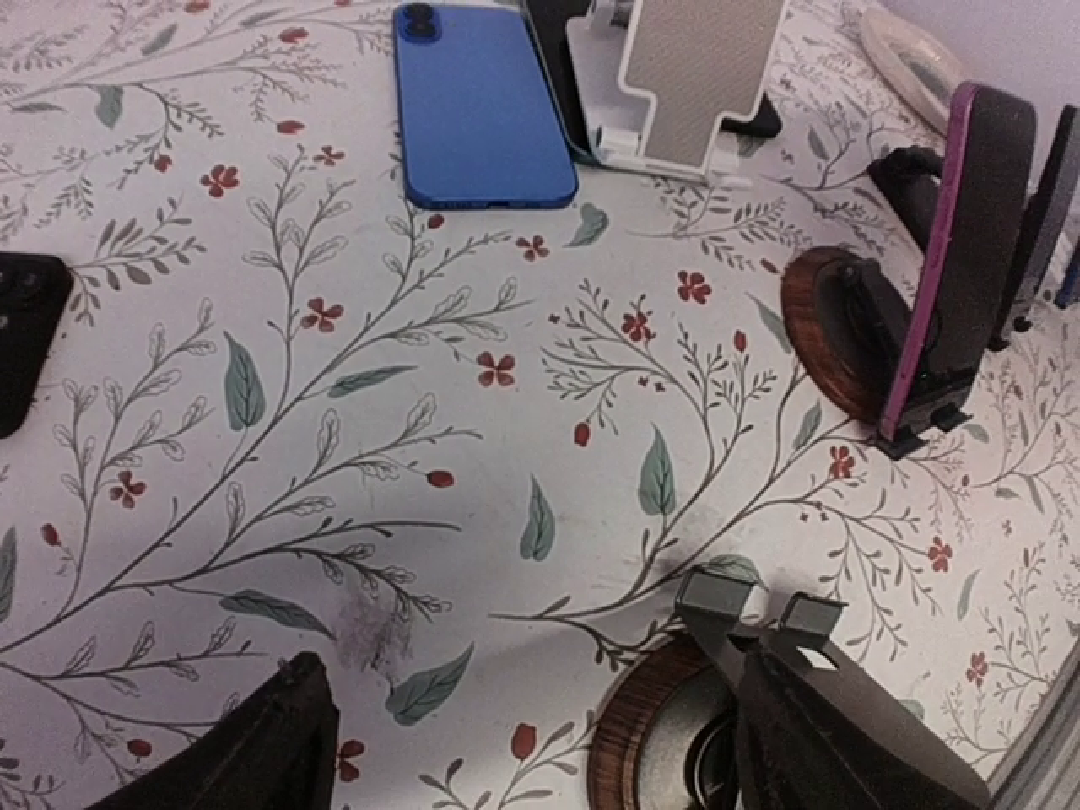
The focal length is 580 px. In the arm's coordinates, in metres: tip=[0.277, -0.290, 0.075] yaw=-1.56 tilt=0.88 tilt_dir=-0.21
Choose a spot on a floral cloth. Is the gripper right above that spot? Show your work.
Floral cloth: at (432, 451)
Going straight down, the gripper lands at: (476, 665)
Offset right in the picture ≈ -0.015 m
Offset up in the picture ≈ 0.065 m
Picture right, in the arm's axes = (cos(yaw), sin(yaw)) = (cos(-1.56), sin(-1.56)) = (0.011, -1.000)
Picture up, in the arm's axes = (-sin(yaw), cos(yaw)) = (1.000, 0.011)
Move = offset right × picture right + offset up × picture up = -0.015 × (0.011, -1.000) + 0.065 × (1.000, 0.011) = (0.065, 0.016) m
Goal = tip + move = (0.277, -0.290) + (0.065, 0.016) = (0.342, -0.274) m
Distance to move = √(0.065² + 0.016²) = 0.067 m
Lined up (within 0.02 m)? 0.067 ≥ 0.02, so no
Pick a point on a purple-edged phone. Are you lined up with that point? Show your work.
Purple-edged phone: at (991, 125)
Going straight down, the gripper lands at: (476, 665)
Offset right in the picture ≈ 0.147 m
Offset up in the picture ≈ 0.150 m
Picture right, in the arm's axes = (cos(yaw), sin(yaw)) = (cos(-1.56), sin(-1.56)) = (0.011, -1.000)
Picture up, in the arm's axes = (-sin(yaw), cos(yaw)) = (1.000, 0.011)
Move = offset right × picture right + offset up × picture up = 0.147 × (0.011, -1.000) + 0.150 × (1.000, 0.011) = (0.152, -0.145) m
Goal = tip + move = (0.277, -0.290) + (0.152, -0.145) = (0.429, -0.435) m
Distance to move = √(0.152² + (-0.145)²) = 0.210 m
Lined up (within 0.02 m)? 0.210 ≥ 0.02, so no
